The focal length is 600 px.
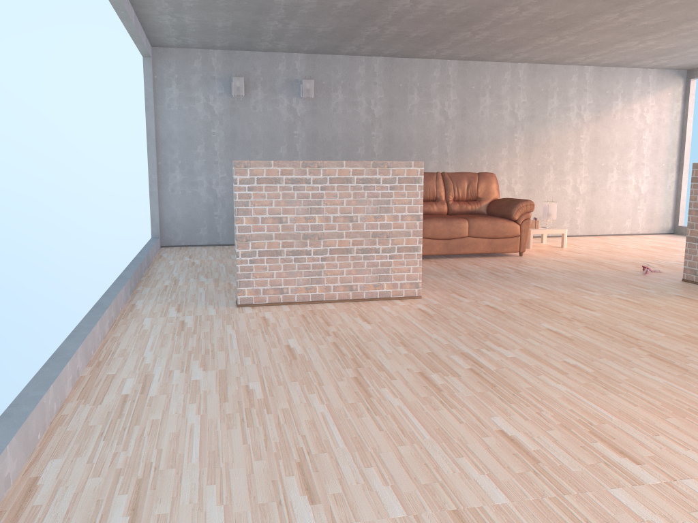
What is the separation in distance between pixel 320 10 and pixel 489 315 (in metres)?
3.36

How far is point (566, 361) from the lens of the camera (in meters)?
3.17

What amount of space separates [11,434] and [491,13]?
5406mm

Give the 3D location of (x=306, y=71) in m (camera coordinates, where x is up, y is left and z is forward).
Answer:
(2.46, 0.55, 7.83)

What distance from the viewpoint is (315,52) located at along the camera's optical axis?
774 cm

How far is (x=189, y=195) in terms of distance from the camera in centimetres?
774

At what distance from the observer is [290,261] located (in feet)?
14.6

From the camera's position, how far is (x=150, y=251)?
6521 mm

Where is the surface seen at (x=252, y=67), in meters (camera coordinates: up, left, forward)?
(2.46, 1.23, 7.68)

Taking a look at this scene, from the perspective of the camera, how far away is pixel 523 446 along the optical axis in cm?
220

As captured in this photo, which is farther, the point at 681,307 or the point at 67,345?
the point at 681,307

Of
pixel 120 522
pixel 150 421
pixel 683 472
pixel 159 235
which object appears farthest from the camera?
pixel 159 235

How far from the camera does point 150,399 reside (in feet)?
8.68

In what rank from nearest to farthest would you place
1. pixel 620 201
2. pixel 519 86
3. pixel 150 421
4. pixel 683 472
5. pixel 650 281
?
pixel 683 472, pixel 150 421, pixel 650 281, pixel 519 86, pixel 620 201

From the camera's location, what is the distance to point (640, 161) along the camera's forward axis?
29.9 ft

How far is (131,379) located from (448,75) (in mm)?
6646

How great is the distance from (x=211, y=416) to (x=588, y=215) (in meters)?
7.90

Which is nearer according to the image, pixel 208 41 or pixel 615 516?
pixel 615 516

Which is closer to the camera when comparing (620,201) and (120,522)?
(120,522)

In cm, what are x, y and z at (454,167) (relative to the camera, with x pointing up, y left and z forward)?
(132, -149, 847)

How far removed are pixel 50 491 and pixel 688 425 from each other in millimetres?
2328

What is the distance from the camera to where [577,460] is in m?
2.10

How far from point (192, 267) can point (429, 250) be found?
2551 millimetres
